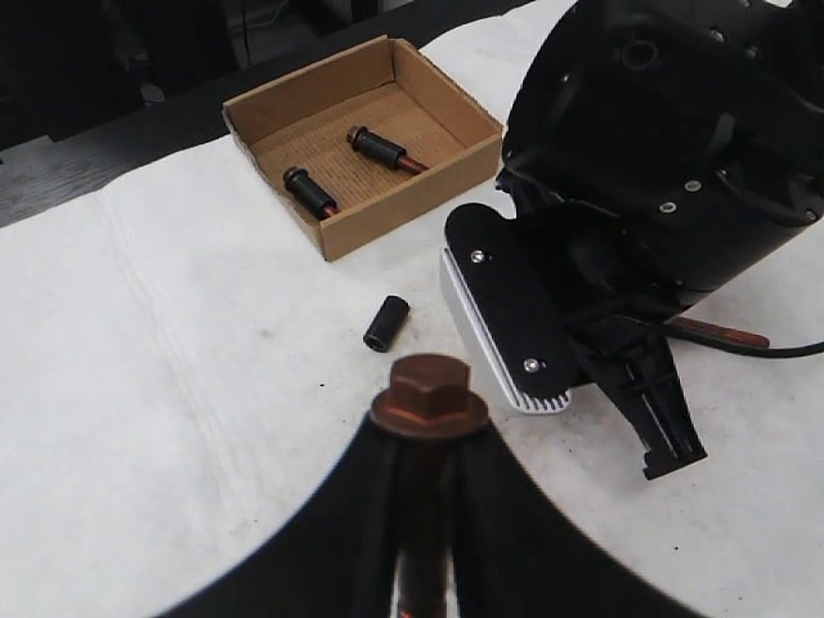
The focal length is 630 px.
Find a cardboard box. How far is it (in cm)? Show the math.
Location: (401, 207)
Endpoints: (271, 186), (459, 86)
Apparent size = sqrt((459 - 271)**2 + (186 - 86)**2) = 213 px
Physical size ~ 16.4 cm
Distance from the camera = focal length * physical size / apparent size = 630 * 16.4 / 213 = 48.5 cm
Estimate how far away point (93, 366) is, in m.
0.399
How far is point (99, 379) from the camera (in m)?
0.393
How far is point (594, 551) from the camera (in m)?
0.074
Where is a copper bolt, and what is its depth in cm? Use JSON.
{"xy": [428, 401], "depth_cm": 10.5}
